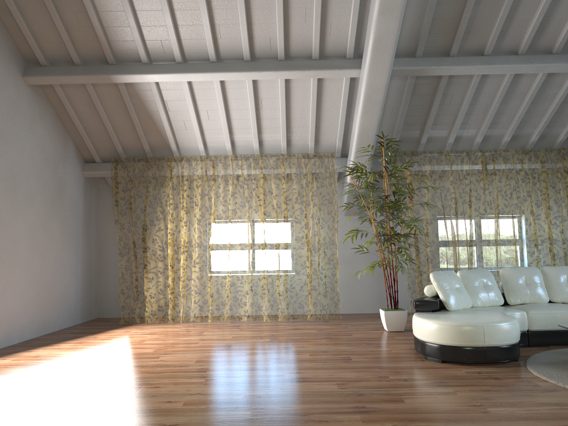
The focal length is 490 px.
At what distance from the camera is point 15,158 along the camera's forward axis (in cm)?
593

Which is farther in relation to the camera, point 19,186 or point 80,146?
point 80,146

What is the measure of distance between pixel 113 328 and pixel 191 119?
3190mm

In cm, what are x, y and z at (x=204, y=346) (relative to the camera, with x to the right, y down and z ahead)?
(-87, 147, 540)

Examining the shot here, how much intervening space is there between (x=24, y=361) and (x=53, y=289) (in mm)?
2173

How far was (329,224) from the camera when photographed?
14130 mm

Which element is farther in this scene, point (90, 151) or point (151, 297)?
point (151, 297)

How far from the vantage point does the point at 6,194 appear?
5719 millimetres

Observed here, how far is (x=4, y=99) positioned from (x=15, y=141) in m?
0.50

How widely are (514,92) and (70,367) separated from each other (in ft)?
21.0

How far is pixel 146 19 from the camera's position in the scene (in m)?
5.71

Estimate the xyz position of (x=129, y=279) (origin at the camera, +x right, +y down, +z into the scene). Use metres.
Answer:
(-5.24, 2.27, 16.68)

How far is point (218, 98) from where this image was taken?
6.71m

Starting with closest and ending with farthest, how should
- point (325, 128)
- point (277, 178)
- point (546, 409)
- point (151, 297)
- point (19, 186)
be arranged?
point (546, 409) → point (19, 186) → point (325, 128) → point (277, 178) → point (151, 297)

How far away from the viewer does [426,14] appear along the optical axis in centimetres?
562

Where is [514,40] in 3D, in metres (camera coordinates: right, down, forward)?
(2.82, -2.11, 6.02)

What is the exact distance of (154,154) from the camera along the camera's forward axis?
784cm

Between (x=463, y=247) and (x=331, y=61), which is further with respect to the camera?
(x=463, y=247)

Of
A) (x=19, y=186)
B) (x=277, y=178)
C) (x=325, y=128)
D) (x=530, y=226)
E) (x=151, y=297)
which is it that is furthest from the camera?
(x=151, y=297)

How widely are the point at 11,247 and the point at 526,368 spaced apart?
5.58m

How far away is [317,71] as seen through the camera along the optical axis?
6064mm

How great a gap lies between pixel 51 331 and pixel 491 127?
274 inches

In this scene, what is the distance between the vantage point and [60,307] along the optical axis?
7008 millimetres
